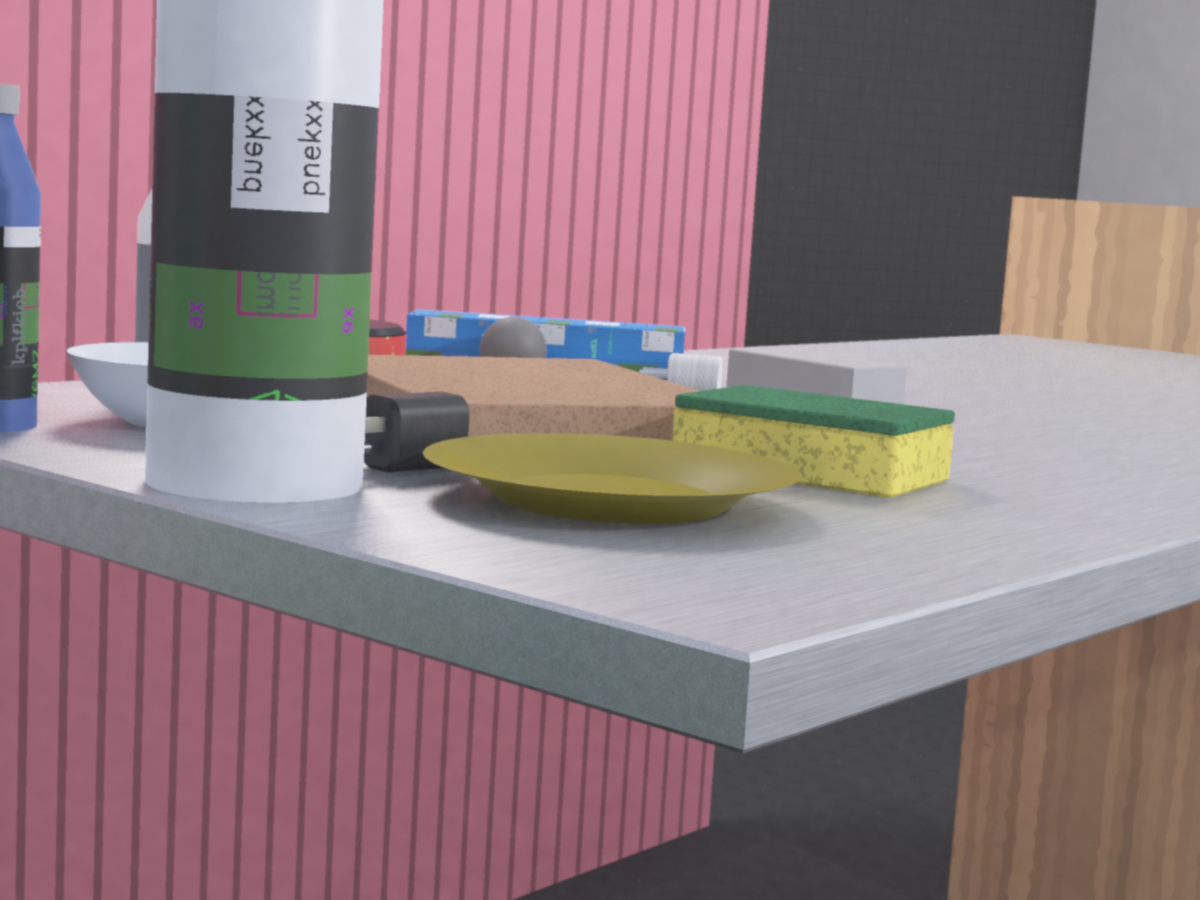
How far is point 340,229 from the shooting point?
0.717m

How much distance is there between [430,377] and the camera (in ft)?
3.276

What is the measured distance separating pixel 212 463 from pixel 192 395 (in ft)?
0.090

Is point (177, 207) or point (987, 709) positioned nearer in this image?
point (177, 207)

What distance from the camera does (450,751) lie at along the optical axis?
185.8 centimetres

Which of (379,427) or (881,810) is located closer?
(379,427)

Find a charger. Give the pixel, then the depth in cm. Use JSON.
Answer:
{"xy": [690, 371], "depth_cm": 115.1}

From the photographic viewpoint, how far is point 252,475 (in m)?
0.715

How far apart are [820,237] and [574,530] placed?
3.756 metres

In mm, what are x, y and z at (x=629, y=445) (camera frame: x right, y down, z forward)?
(13, -2, 832)

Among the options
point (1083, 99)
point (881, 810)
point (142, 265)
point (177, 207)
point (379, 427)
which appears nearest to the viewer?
point (177, 207)

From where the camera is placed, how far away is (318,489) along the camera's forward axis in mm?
728

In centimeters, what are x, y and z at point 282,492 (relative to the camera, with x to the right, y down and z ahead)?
(-12.4, 1.7, 71.9)

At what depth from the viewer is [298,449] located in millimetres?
720

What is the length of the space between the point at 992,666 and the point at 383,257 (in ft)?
3.706

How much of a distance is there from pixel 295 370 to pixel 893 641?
262mm

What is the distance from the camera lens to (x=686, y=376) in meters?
1.152

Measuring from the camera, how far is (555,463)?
2.659ft
